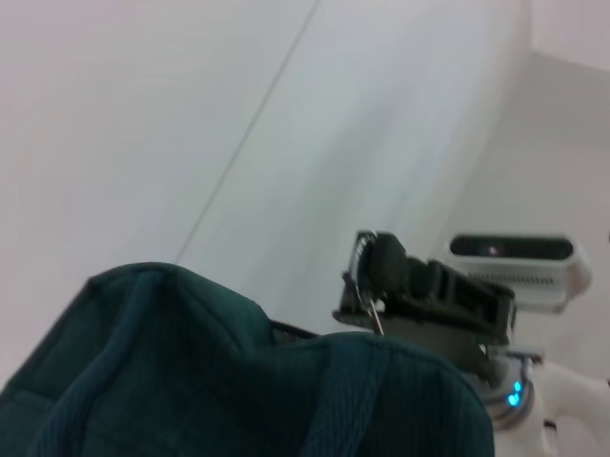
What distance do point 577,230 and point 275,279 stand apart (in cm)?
105.6

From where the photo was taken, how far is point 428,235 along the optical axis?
1549 millimetres

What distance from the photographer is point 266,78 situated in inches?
26.77

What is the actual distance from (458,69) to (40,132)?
958mm

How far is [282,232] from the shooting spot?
2.833ft

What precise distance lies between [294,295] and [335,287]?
163 mm

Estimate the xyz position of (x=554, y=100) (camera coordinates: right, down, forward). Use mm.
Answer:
(721, -370, 1656)

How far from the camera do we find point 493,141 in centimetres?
168.6

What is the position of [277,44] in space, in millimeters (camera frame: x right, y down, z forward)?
(-24, -216, 672)

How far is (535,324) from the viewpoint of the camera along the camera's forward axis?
1580 millimetres

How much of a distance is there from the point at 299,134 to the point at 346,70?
0.404 ft

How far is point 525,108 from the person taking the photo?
167.9cm

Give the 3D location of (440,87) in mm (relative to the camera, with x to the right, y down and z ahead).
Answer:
(285, -289, 1171)

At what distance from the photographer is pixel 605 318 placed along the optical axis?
61.03 inches

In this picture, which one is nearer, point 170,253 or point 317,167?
point 170,253

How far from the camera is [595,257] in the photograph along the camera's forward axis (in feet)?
5.176

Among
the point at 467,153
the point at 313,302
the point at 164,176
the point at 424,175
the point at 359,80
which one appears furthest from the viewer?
the point at 467,153

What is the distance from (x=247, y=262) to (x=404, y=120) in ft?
1.502

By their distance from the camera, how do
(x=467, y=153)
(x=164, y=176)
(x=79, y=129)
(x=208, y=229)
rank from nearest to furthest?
1. (x=79, y=129)
2. (x=164, y=176)
3. (x=208, y=229)
4. (x=467, y=153)

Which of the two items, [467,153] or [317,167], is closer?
[317,167]

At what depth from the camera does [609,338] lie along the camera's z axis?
154.1 cm

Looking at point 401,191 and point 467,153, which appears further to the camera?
point 467,153

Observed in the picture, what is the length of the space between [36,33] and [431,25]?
0.744 meters
